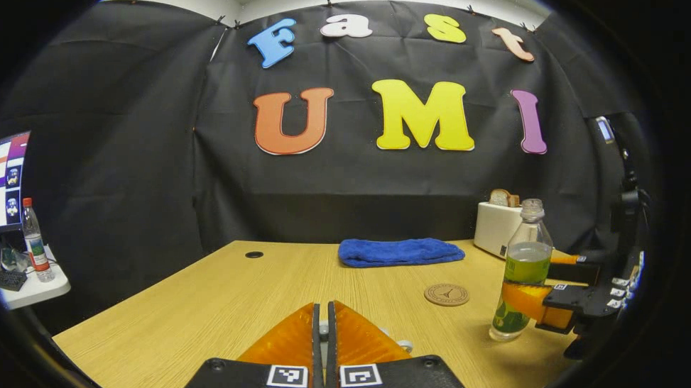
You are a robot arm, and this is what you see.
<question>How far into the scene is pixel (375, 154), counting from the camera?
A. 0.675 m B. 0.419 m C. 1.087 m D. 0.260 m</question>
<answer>A</answer>
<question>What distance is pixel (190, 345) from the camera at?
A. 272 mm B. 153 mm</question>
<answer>B</answer>
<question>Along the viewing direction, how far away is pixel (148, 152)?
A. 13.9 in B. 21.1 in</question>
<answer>B</answer>
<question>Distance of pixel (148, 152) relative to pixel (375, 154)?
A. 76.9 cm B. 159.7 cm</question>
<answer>A</answer>
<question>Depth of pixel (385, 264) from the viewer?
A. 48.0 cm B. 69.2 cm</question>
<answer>A</answer>
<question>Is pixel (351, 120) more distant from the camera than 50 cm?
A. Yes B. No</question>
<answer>A</answer>
